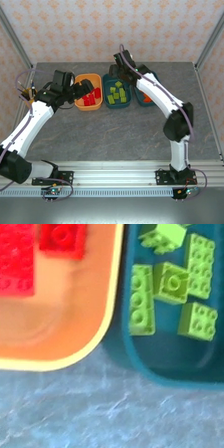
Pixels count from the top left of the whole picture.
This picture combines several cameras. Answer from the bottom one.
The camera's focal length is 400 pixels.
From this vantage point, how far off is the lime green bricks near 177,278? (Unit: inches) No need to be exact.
15 in
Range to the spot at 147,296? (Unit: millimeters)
367 mm
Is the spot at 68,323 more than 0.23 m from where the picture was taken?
Yes
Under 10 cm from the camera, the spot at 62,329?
No
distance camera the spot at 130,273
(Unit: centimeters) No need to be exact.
30 cm
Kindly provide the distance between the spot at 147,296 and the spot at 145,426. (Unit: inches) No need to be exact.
5 in
